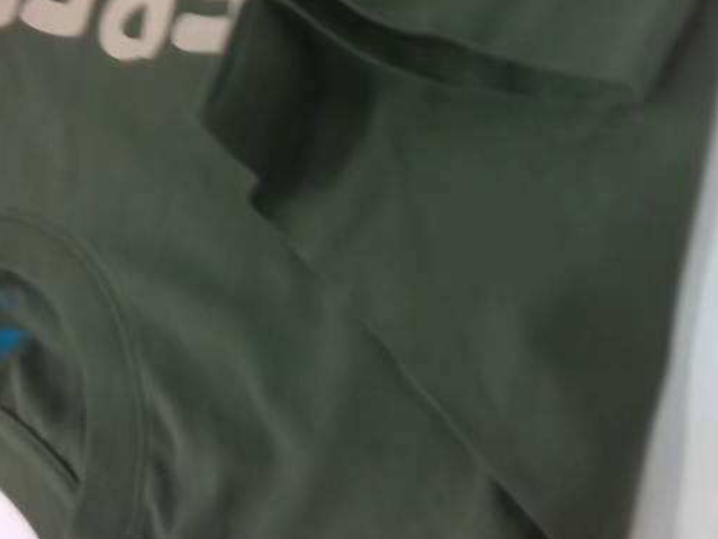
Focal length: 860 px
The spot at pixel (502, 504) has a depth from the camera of 0.230 metres.
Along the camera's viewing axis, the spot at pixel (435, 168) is 0.253 metres out.
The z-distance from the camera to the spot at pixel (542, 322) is 0.232 metres.
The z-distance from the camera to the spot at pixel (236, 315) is 0.278 metres.
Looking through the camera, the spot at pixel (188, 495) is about 0.277 metres away.
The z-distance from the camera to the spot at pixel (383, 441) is 0.249 metres.
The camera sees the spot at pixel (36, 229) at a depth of 0.324 metres.
